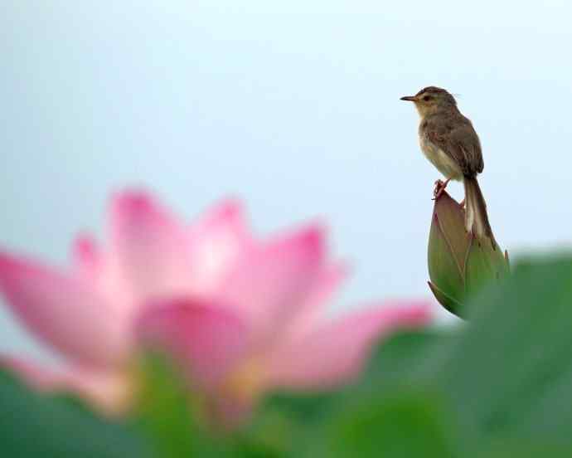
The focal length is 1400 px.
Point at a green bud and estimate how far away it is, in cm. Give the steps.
Location: (459, 258)
Opposite edges: (444, 193), (462, 316)
Span in the image = sqrt((462 - 444)^2 + (316 - 193)^2) = 124 px
True span ≈ 8.1 cm
Distance from the camera = focal length * true span / span in the image = 1400 * 8.1 / 124 = 91.5 cm
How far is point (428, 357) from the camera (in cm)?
52.7
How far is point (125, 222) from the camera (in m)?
0.554
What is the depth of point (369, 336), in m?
0.535
